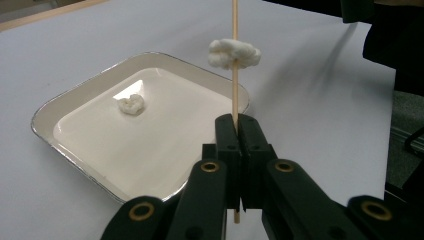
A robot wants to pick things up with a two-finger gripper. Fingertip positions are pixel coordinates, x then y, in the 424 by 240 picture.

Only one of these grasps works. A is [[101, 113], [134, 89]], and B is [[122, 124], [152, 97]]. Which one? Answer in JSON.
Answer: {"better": "B", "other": "slips"}

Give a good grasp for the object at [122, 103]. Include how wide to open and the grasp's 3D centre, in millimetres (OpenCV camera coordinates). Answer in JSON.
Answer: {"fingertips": [[108, 115], [155, 103]], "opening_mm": 45, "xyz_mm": [-78, -11, 213]}

